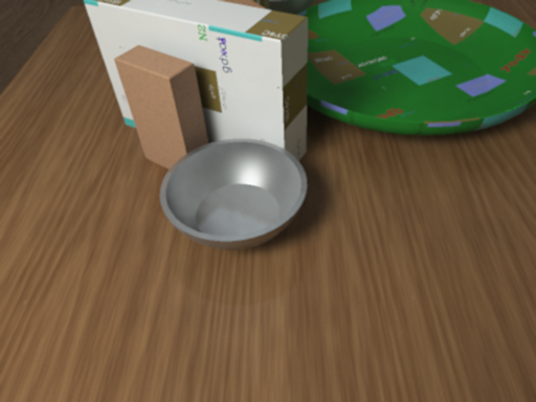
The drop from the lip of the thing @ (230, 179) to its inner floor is 3 centimetres.
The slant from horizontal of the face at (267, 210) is 0 degrees.
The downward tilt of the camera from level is 46 degrees.
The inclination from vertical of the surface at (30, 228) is 90 degrees.
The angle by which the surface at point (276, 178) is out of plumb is 34 degrees.
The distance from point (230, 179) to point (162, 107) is 7 centimetres.
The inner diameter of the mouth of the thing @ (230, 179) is 8 centimetres.
